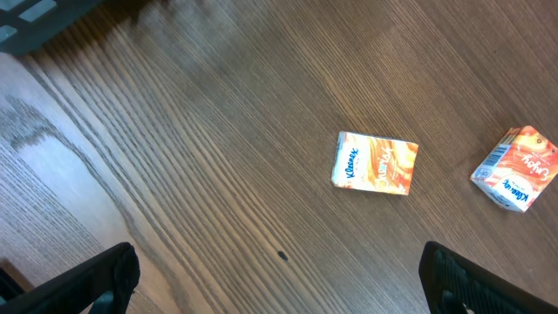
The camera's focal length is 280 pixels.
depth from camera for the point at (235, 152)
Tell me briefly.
Roughly 28.1 centimetres.

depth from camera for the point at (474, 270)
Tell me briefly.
Roughly 7.1 centimetres.

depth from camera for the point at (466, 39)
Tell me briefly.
Roughly 29.6 centimetres.

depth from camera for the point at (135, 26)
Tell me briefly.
Roughly 26.7 centimetres.

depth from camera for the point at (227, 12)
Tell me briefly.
Roughly 27.3 centimetres.

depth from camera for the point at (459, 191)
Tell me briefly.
Roughly 30.4 centimetres.

